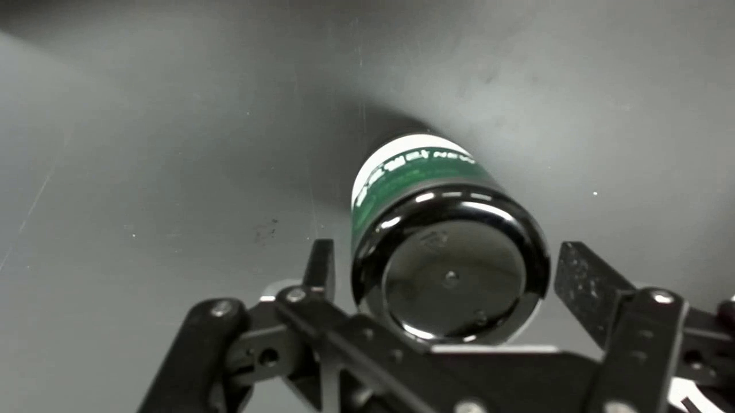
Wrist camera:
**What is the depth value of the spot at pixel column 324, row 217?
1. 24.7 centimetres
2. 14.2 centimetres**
1

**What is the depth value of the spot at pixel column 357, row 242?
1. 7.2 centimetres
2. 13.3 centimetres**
2

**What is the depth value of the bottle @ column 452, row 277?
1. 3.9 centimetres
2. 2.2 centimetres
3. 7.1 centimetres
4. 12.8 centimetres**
4

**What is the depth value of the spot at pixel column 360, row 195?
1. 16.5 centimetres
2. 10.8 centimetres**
1

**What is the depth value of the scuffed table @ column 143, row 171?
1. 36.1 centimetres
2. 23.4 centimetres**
2

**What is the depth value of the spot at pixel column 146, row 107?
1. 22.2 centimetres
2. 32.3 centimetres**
1

